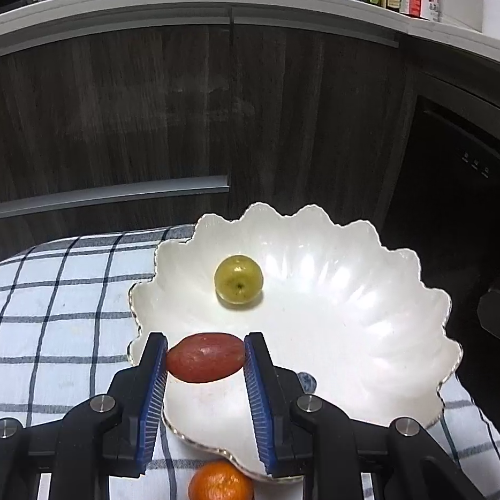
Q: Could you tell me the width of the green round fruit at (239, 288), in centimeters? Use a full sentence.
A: For the green round fruit at (239, 288), the width is 5 centimetres.
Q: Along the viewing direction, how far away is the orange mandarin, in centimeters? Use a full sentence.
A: The distance from the camera to the orange mandarin is 18 centimetres.
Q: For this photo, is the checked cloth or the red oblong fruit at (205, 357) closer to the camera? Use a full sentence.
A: Between the checked cloth and the red oblong fruit at (205, 357), the one more in the foreground is the red oblong fruit.
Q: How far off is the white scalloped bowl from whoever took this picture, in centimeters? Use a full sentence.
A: The camera is separated from the white scalloped bowl by 28 centimetres.
